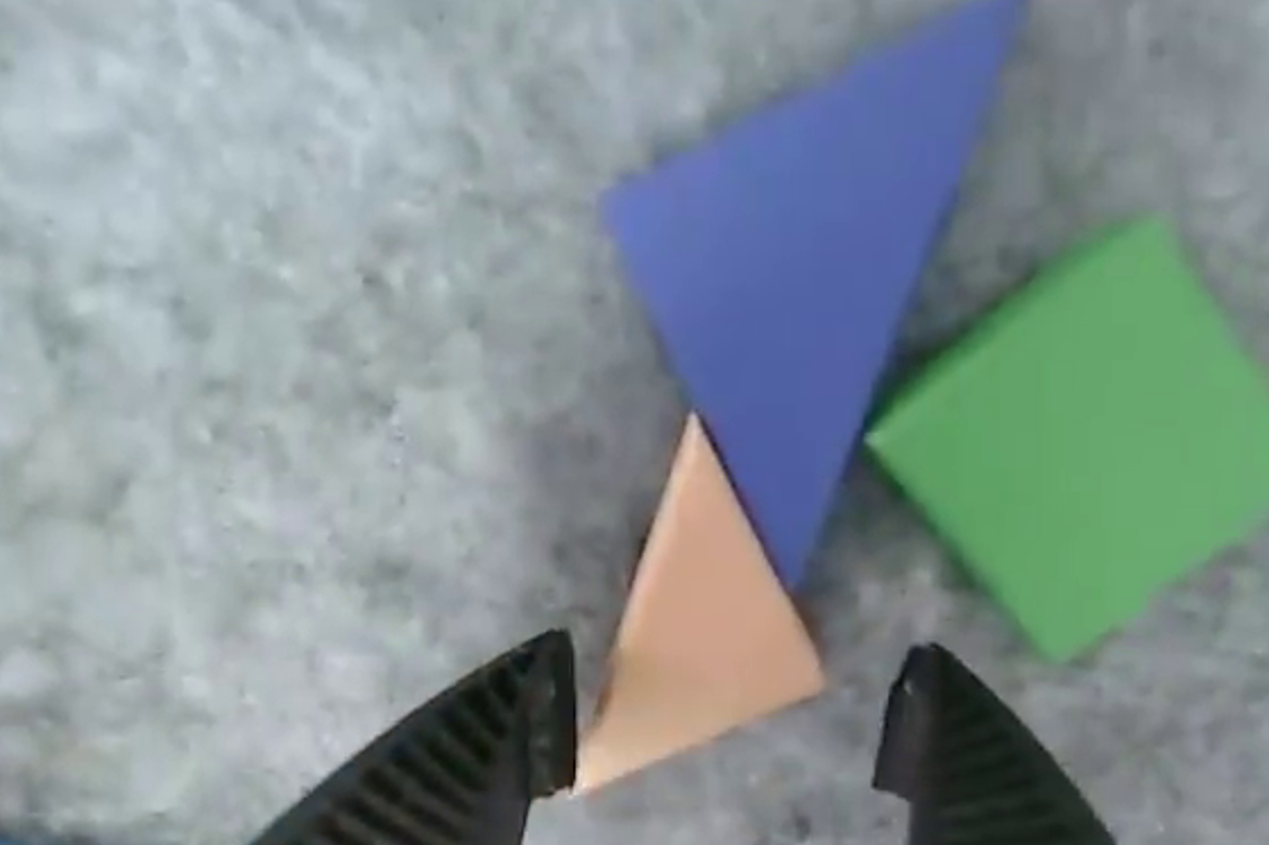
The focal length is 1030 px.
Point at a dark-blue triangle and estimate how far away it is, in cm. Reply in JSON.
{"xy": [819, 259], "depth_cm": 11.1}
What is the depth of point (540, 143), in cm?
11.6
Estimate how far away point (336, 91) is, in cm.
11.6
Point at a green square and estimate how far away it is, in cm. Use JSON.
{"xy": [1091, 436], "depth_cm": 11.2}
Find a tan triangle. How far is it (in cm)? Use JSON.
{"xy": [699, 624], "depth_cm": 12.2}
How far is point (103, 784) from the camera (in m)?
0.14
